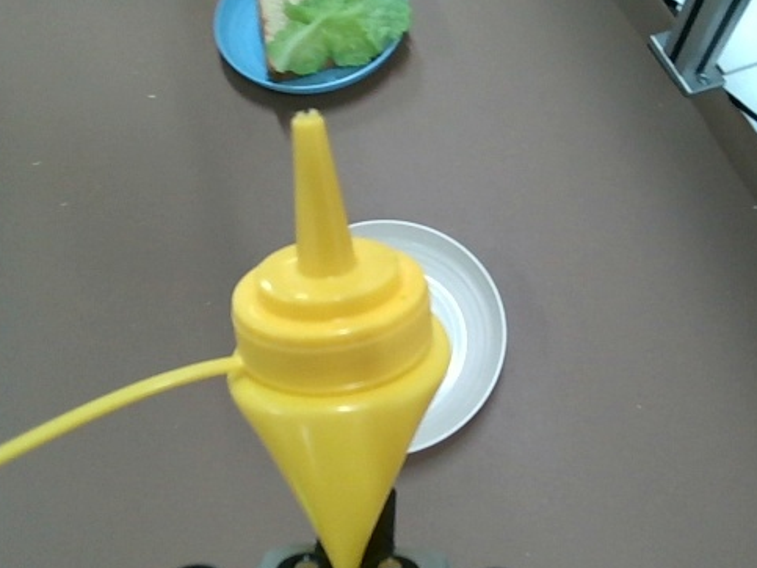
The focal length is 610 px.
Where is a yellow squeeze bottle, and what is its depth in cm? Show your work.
Location: (342, 344)
Edge pixels: (238, 361), (420, 416)
Size in pixels = √((420 − 238)² + (416 − 361)²) = 190 px
Actual size ≈ 3.5 cm
Distance = focal length × actual size ÷ size in pixels = 610 × 3.5 ÷ 190 = 11.2 cm
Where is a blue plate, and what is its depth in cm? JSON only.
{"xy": [237, 18], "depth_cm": 63.4}
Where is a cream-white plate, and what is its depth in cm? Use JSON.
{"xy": [467, 305], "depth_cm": 50.0}
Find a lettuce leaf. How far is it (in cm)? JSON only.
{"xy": [348, 22], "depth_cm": 58.6}
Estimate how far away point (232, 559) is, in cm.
44.3
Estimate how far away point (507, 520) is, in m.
0.445
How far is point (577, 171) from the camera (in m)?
0.560
